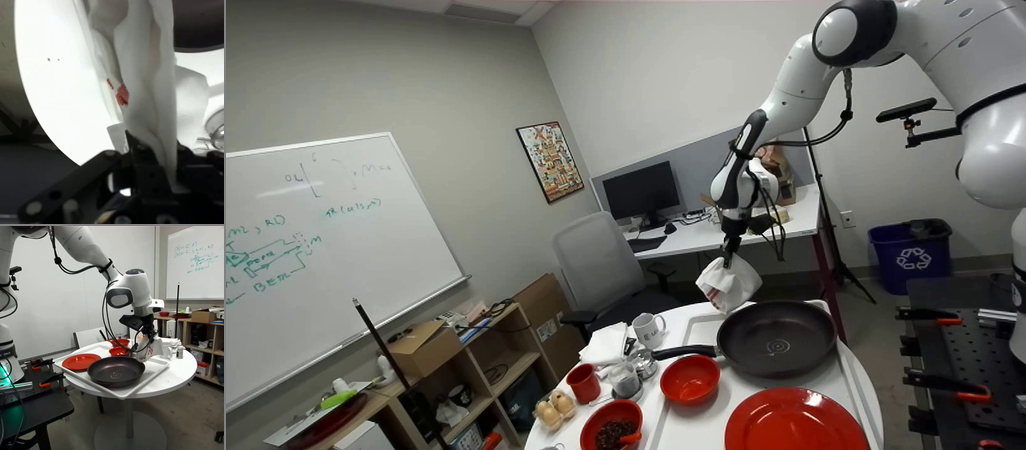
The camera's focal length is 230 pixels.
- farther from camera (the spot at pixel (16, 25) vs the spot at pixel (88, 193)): spot at pixel (16, 25)
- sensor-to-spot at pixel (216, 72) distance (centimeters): 40.8
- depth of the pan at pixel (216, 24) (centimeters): 30.6
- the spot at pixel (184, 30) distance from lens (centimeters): 30.0
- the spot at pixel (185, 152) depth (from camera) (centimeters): 12.8
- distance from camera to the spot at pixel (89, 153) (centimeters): 50.1
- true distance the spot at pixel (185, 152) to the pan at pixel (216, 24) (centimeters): 24.5
